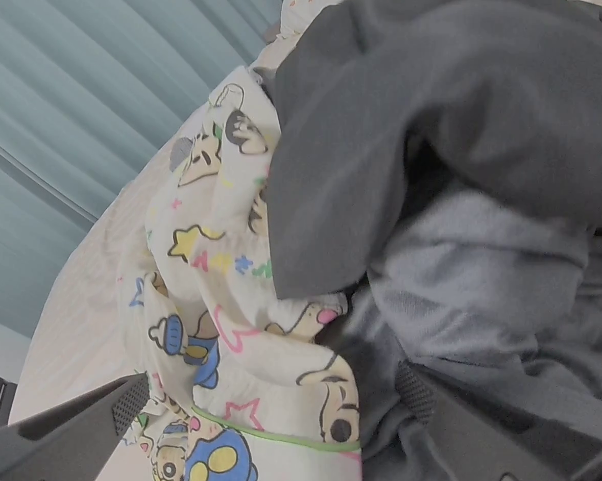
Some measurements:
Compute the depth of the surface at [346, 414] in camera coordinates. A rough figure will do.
approximately 8 centimetres
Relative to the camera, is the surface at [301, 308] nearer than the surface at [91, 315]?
yes
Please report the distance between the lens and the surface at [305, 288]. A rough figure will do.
approximately 9 centimetres
